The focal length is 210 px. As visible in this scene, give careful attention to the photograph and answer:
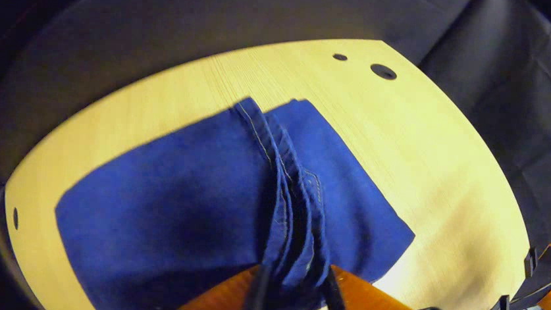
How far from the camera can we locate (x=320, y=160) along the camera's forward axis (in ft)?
0.688

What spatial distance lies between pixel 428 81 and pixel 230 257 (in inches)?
21.00

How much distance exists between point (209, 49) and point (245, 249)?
340 millimetres

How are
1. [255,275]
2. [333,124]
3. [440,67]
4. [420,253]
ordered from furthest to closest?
[440,67]
[333,124]
[420,253]
[255,275]

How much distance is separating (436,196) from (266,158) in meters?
0.223

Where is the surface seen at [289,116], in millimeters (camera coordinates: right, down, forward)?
(15, -52, 242)

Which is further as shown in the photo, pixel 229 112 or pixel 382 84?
pixel 382 84

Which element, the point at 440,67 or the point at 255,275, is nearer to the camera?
the point at 255,275

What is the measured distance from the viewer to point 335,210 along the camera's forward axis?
18.1cm

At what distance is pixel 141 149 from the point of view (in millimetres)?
210

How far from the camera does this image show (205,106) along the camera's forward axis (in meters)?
0.265

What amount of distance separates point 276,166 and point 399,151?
17.3 centimetres

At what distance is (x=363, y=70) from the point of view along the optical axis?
1.135 ft

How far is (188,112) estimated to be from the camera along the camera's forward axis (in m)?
0.258

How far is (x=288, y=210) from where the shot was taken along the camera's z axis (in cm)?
17.2

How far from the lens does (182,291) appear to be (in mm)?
124

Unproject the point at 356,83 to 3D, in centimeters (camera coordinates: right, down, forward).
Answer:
(13.2, -14.1, 31.9)

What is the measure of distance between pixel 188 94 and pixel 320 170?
0.715ft

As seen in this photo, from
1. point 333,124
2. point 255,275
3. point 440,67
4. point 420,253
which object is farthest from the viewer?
point 440,67

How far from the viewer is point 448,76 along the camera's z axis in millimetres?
479

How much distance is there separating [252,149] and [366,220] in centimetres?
13.8

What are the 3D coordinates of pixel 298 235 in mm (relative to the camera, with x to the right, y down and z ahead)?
(18, 74, 158)

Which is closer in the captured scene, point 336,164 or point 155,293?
point 155,293
